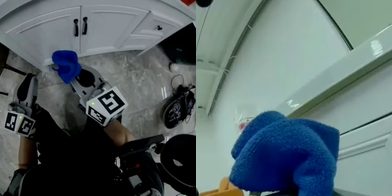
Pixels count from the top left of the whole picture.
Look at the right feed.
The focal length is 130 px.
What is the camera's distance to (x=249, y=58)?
2036 mm

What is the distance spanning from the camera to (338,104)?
11.67 inches

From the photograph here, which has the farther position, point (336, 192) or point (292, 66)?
point (292, 66)

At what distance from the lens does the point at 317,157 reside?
76 millimetres

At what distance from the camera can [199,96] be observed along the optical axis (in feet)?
11.281

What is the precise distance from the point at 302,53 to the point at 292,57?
129 mm

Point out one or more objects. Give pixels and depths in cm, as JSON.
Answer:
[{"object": "cloth", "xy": [291, 152], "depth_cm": 7.8}]

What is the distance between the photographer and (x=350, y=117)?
271 mm

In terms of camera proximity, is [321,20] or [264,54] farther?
[264,54]

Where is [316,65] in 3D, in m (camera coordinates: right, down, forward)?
(0.175, -0.262, 1.067)

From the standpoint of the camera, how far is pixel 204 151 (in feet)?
10.332

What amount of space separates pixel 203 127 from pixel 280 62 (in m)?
3.439

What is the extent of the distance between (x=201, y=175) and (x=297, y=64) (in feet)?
11.799

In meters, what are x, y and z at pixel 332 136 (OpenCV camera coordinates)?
(0.029, 0.029, 0.096)

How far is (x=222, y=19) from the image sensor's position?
2037mm

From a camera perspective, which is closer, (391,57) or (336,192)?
(336,192)

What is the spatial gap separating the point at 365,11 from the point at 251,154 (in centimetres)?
130.1

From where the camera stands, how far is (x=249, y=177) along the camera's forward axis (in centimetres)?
7.5
